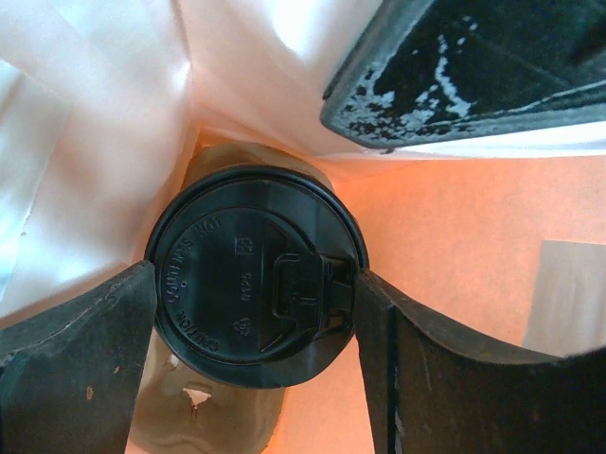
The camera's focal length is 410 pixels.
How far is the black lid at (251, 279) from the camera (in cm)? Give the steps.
True size ≈ 7.9 cm
Endpoints: (229, 383), (276, 168)
Size in pixels = √((276 - 229)² + (383 - 168)²) = 220 px
Distance = focal length · true size / size in pixels = 410 · 7.9 / 220 = 14.7 cm
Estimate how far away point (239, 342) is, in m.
0.15
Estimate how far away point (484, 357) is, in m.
0.07
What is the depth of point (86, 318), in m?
0.09
